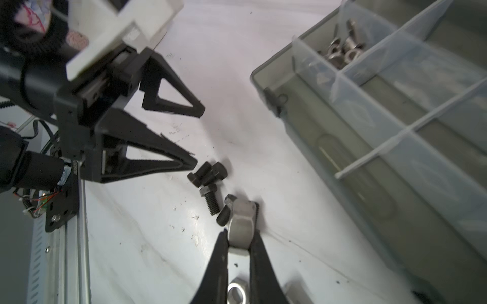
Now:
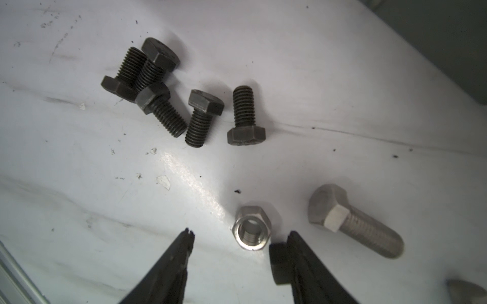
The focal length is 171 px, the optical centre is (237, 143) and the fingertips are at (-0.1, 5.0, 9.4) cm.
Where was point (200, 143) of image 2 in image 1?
[223, 224]
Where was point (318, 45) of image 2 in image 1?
[300, 193]
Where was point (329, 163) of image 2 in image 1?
[296, 269]
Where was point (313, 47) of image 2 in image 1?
[297, 193]
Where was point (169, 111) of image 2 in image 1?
[213, 200]
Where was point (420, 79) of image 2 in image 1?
[354, 236]
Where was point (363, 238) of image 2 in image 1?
out of view
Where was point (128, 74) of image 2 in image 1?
[200, 174]
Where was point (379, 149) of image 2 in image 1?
[327, 272]
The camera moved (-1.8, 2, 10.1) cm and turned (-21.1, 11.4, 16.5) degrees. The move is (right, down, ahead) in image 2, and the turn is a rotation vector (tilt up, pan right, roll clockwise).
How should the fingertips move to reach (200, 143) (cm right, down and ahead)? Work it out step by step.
Same point in image 1: (223, 224)
Lens distortion: small, but non-square pixels can throw off triangulation
Depth by eye ≈ 11.7 cm
Right of the camera = (x - centre x) × depth / focal length = (200 - 237) × 11.7 / 171 = -2.5 cm
Down from the camera = (y - centre y) × depth / focal length = (143 - 143) × 11.7 / 171 = 0.0 cm
From the fingertips = (right, down, depth) - fingertips = (-2.5, 0.0, 11.7) - (-0.1, 5.0, 9.4) = (-2.4, -5.0, 2.3) cm
Between the fingers? no
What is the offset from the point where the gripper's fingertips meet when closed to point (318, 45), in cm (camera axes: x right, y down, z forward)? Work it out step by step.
Same point in image 1: (300, 193)
Lens distortion: small, but non-square pixels can throw off triangulation
Depth by eye ≈ 10.7 cm
Right of the camera ≈ 5.1 cm
Down from the camera ≈ -5.8 cm
From the fingertips = (right, down, depth) - fingertips = (5.1, -5.8, 10.7) - (-0.1, 5.0, 9.4) = (5.2, -10.8, 1.3) cm
Between the fingers? no
